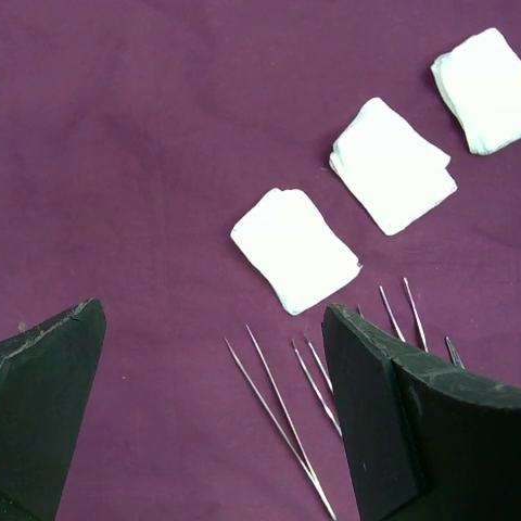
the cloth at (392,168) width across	73 mm
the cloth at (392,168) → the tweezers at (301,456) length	188 mm
